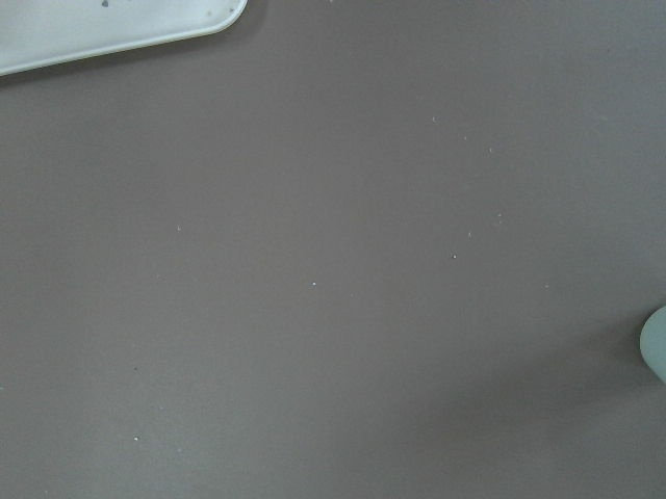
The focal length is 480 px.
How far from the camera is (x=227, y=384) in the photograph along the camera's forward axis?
0.386 meters

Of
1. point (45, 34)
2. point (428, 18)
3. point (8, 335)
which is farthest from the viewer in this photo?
point (8, 335)

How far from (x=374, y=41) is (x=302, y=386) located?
0.261m

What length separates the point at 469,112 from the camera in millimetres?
337

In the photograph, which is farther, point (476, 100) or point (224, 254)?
point (224, 254)

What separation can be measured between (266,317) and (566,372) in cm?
22.8

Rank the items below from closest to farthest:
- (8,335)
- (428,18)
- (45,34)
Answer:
(428,18) → (45,34) → (8,335)

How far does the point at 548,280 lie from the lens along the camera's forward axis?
0.349 m

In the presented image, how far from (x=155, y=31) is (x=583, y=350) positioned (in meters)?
0.387

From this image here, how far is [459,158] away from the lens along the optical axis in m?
0.343

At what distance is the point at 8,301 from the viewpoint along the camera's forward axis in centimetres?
39.5

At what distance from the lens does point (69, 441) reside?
409mm

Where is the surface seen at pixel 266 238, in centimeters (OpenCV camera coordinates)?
(-5.0, -1.0, 36.5)

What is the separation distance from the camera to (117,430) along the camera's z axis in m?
0.402

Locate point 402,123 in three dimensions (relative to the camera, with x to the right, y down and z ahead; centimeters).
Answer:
(4.9, -9.2, 34.3)

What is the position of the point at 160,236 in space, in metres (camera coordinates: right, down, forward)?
(-0.133, -0.012, 0.373)

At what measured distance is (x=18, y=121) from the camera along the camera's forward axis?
37.1cm

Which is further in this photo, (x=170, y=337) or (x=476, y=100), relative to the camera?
(x=170, y=337)

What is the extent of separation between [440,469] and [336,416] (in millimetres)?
91

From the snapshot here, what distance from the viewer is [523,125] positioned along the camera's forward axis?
33.5 centimetres

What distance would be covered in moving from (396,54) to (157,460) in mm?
371

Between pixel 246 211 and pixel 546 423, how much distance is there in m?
0.277

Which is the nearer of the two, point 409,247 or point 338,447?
point 409,247
